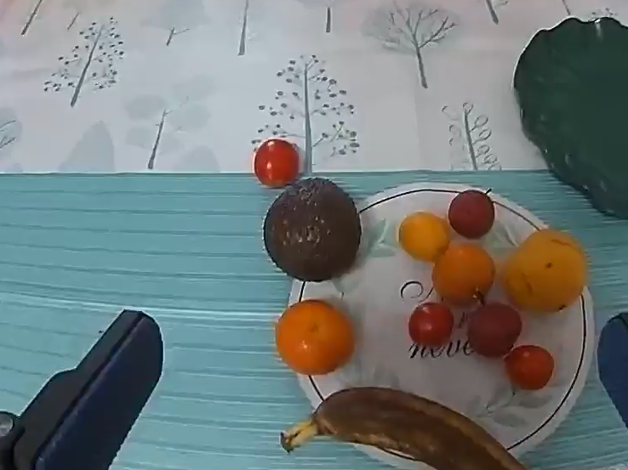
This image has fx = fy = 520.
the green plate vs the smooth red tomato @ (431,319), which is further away green plate
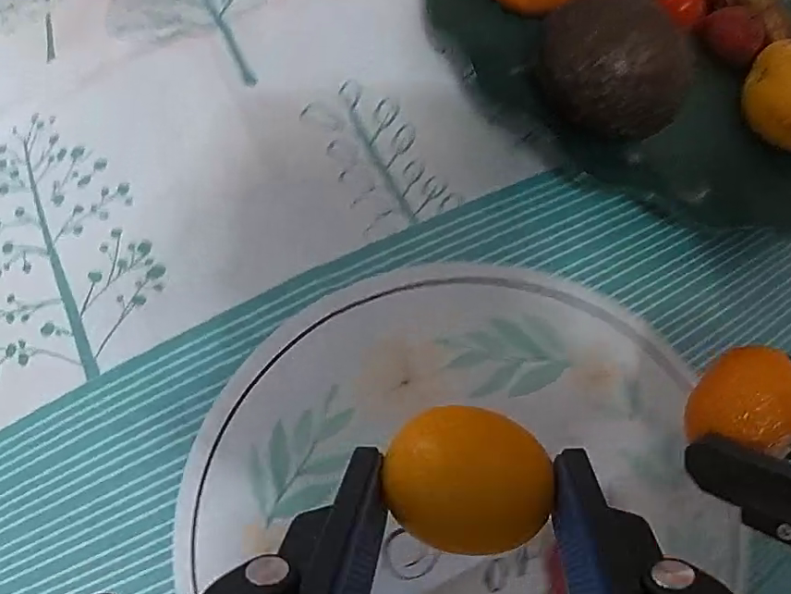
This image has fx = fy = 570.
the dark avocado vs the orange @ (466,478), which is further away dark avocado
